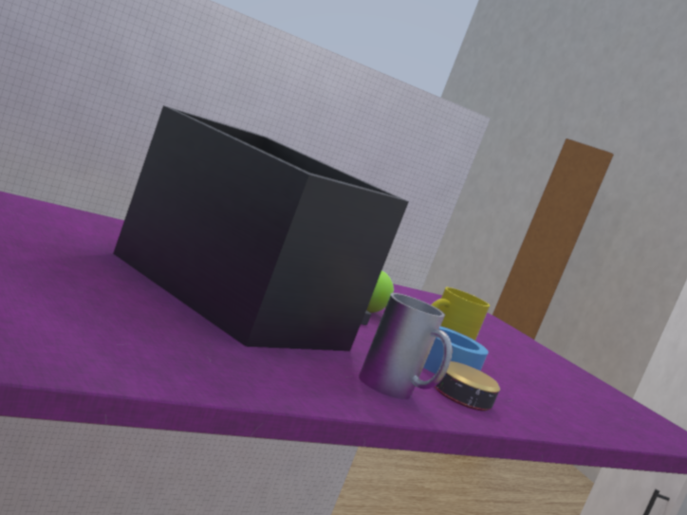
i need the depth for the point at [85, 142]
(Unit: inches) Leave out the unit.
=> 62.2
50 inches: is the mug at pixel [404, 348] farther than that from the camera?
=> no
Estimate how far from the lens the can at pixel [469, 387] is. (Unit: inches) Leave out the unit.
=> 45.5
